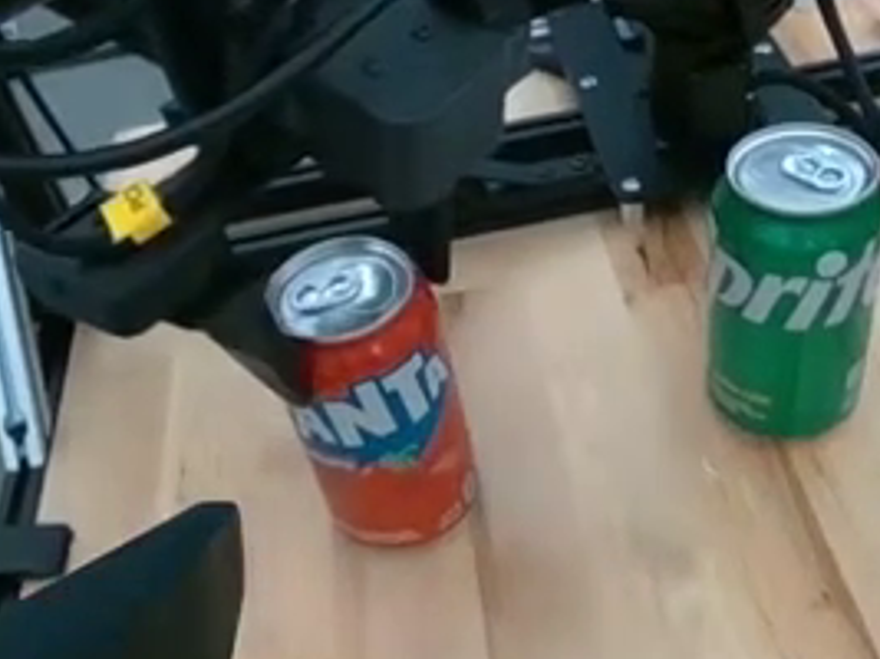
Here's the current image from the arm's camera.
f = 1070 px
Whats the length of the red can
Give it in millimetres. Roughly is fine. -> Roughly 129 millimetres
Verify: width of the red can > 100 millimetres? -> No
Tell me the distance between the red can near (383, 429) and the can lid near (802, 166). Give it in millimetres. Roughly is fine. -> Roughly 181 millimetres
